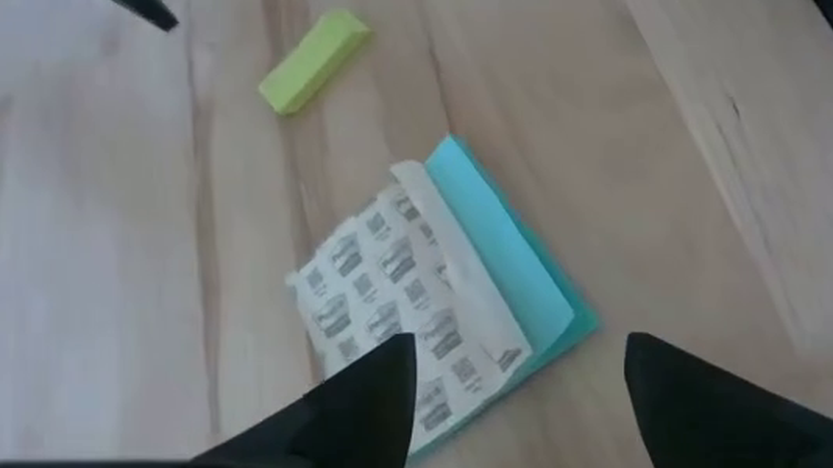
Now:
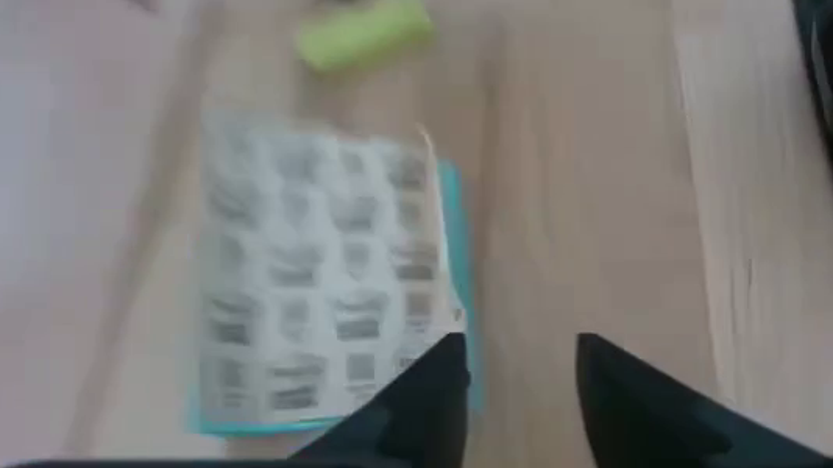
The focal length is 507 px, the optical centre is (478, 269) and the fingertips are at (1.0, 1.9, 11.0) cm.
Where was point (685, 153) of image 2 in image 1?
[632, 25]
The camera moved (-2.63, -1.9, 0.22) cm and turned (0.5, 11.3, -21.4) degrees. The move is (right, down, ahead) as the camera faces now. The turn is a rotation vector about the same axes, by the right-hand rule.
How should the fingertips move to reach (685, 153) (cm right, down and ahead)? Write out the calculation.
In image 1: (632, 25)
Lens distortion: small
Corrected for the turn = (632, 25) rotated by (-0.5, -11.3, 21.4) degrees = (601, 94)
Parallax in x = 601 - 685 = -84 px
Pixels from centre = 601 - 478 = 123 px
Depth = (focal length * move right - pixels from centre * move ahead) / parallax = (507 * (-2.63) - 123 * 0.22) / (-84) = (-1333.41 - 27.06) / (-84) = -1360.47 / (-84) = 16.2 cm
Right of the camera = (x - centre x) * depth / focal length = (685 - 478) * 16.2 / 507 = 6.6 cm
Down from the camera = (y - centre y) * depth / focal length = (153 - 269) * 16.2 / 507 = -3.7 cm
Offset = (right, down, depth) - fingertips = (6.6, -3.7, 16.2) - (1.0, 1.9, 11.0) = (5.6, -5.6, 5.2) cm
Between the fingers? no
